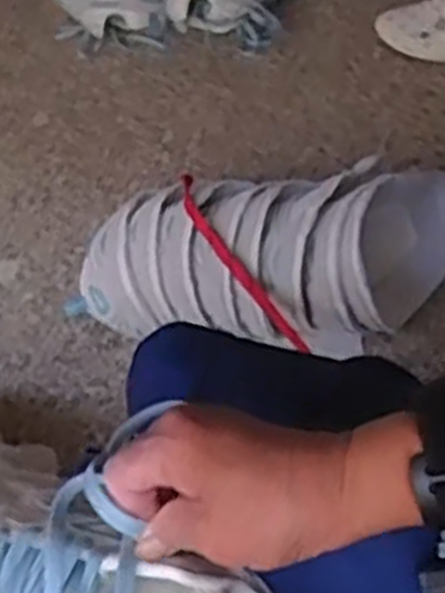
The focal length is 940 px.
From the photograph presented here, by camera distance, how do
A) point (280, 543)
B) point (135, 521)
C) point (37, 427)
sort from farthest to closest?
1. point (37, 427)
2. point (135, 521)
3. point (280, 543)

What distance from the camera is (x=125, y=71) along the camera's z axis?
4.174 ft

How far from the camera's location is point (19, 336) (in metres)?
1.071

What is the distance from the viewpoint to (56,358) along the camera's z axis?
1.045m

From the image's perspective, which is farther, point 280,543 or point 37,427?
point 37,427

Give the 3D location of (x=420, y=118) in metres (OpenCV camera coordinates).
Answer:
(0.244, -0.219, 1.135)

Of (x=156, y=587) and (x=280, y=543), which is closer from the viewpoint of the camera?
(x=280, y=543)

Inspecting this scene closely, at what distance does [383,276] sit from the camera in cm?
97.3

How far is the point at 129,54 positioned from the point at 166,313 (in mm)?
483

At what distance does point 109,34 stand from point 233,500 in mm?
1032

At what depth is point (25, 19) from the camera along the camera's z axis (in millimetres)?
1362

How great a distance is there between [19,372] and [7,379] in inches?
0.57

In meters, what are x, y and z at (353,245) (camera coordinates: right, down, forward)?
(0.129, -0.050, 0.914)

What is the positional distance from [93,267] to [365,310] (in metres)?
0.281

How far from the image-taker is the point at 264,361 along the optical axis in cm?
55.7

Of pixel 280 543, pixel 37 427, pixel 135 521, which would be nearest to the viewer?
pixel 280 543

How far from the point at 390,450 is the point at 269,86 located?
906 millimetres

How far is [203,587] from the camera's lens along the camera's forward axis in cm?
41.4

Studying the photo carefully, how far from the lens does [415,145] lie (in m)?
1.119

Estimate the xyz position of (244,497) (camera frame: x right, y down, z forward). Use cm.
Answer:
(0.9, 7.9, 37.2)

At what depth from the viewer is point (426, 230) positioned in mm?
1013

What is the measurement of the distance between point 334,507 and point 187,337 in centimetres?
20.8
